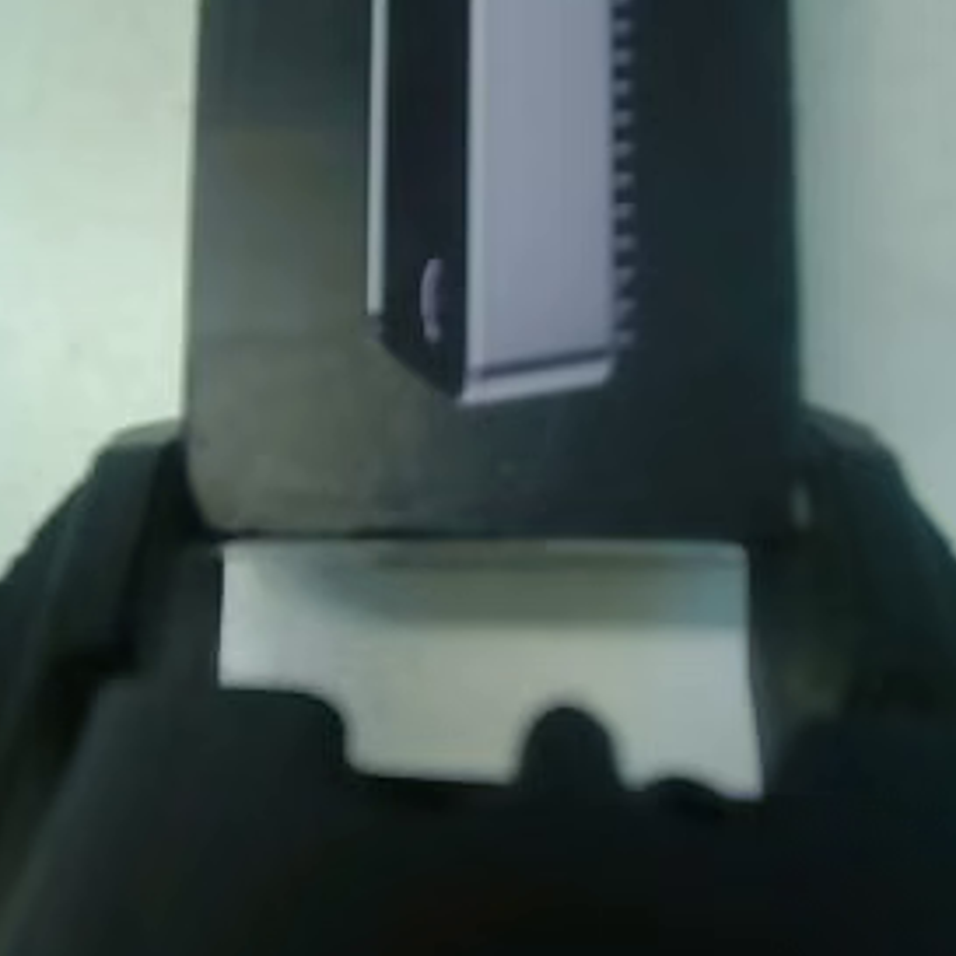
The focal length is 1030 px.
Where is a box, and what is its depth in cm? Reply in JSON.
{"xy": [495, 239], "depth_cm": 9.8}
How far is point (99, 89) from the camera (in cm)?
13.0
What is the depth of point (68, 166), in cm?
12.9
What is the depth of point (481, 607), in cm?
12.4
